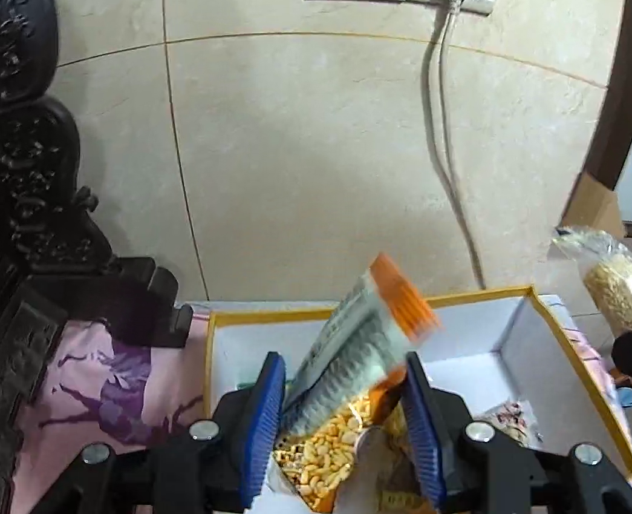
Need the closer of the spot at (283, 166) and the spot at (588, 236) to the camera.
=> the spot at (588, 236)
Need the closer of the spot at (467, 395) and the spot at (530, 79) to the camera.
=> the spot at (530, 79)
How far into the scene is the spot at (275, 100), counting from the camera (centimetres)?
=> 33.0 centimeters
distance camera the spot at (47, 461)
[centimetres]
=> 28.3 centimeters
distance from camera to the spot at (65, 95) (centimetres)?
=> 30.2 centimeters
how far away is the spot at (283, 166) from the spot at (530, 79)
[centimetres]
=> 27.7 centimeters
